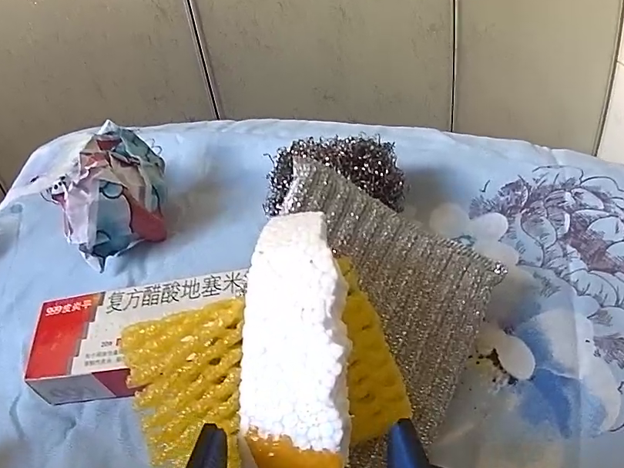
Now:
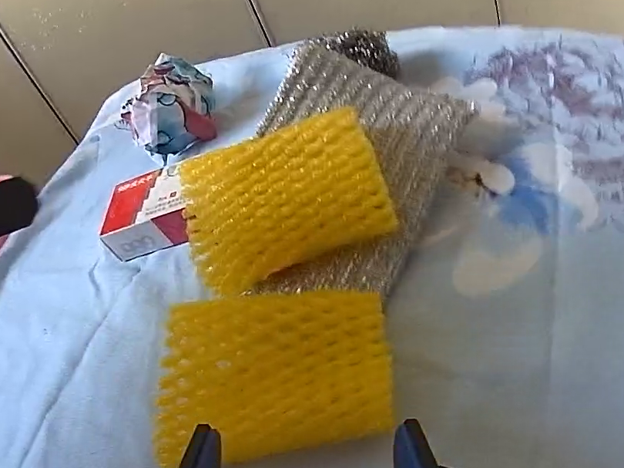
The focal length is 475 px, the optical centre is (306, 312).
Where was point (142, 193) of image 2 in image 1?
[79, 326]
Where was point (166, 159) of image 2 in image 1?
[104, 265]
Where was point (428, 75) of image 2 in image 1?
[427, 196]
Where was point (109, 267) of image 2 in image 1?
[34, 407]
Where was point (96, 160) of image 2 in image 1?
[17, 238]
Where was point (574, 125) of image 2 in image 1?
[592, 285]
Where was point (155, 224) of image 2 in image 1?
[96, 378]
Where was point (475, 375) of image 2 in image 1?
out of view
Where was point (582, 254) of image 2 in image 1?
[605, 460]
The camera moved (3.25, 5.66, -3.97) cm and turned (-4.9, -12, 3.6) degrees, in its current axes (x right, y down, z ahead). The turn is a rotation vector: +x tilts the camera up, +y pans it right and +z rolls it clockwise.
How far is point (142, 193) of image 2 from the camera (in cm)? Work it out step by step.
Match in image 1: (79, 326)
Lens distortion: too large to triangulate
Depth ≈ 23.2 cm
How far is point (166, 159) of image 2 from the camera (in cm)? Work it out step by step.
Match in image 1: (104, 265)
Lens distortion: too large to triangulate
Depth ≈ 29.2 cm
